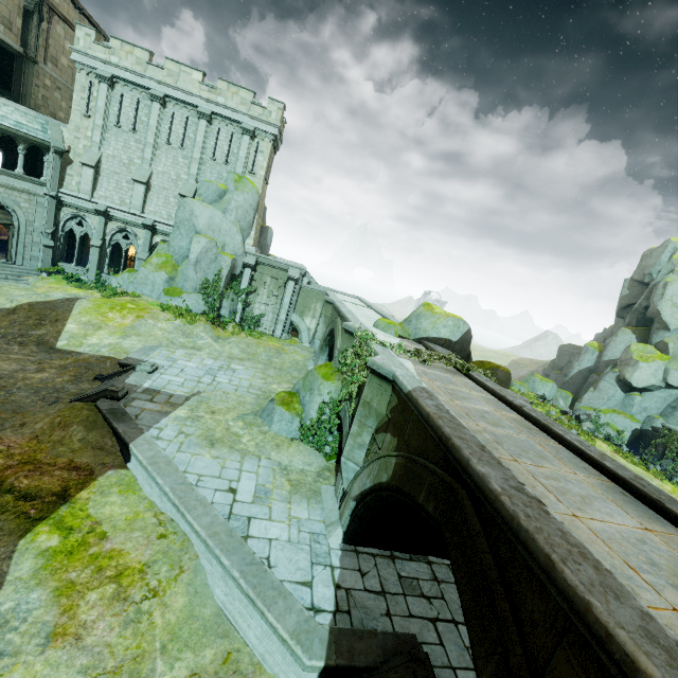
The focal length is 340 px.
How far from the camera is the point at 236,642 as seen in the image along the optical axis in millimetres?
7191

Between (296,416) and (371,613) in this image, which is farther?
(296,416)

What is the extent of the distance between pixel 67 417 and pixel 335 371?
949 centimetres

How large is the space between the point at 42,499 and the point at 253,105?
86.2ft

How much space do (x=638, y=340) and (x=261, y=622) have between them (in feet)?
142

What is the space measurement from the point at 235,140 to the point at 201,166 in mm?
3183

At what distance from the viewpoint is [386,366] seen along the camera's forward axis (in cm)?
898

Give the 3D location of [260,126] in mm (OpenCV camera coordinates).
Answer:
(-5780, -15556, 24828)

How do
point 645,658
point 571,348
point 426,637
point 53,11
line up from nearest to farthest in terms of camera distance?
point 645,658, point 426,637, point 53,11, point 571,348

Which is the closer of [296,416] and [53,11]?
[296,416]

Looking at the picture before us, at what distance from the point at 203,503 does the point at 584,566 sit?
8746 millimetres

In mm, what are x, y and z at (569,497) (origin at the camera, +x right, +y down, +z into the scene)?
(3552, 2442, 5227)

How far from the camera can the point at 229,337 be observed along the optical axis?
24.1 metres

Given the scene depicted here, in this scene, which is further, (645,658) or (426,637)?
(426,637)

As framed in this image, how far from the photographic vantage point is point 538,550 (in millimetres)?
3500

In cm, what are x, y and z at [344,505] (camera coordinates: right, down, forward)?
(17, 475, 966)

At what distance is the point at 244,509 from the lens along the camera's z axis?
9500 mm

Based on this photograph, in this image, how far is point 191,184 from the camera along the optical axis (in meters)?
25.1

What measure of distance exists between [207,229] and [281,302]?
297 inches

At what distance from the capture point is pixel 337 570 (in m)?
8.46

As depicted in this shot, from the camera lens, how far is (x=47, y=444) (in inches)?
425

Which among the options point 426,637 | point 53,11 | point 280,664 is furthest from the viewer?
point 53,11

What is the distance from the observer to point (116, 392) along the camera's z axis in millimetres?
12711
